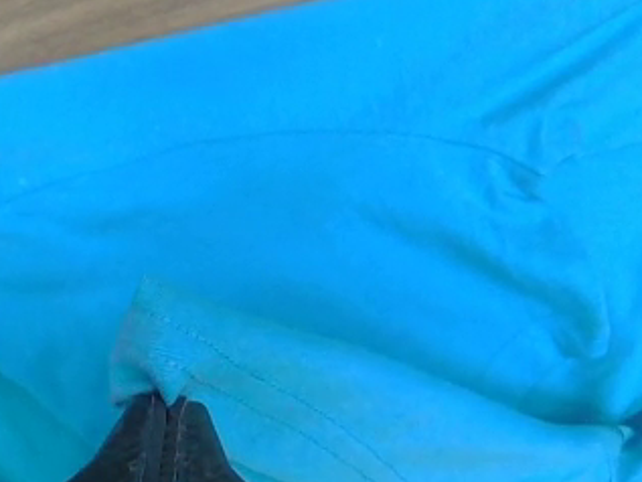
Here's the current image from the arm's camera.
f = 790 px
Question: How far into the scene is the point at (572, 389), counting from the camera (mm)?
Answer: 295

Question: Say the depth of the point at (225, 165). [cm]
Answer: 25.5

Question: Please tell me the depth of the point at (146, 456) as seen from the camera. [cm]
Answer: 10.4

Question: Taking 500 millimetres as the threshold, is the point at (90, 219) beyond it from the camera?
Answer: no

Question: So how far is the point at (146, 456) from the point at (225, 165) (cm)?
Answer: 16.0

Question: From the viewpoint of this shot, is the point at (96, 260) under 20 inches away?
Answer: yes

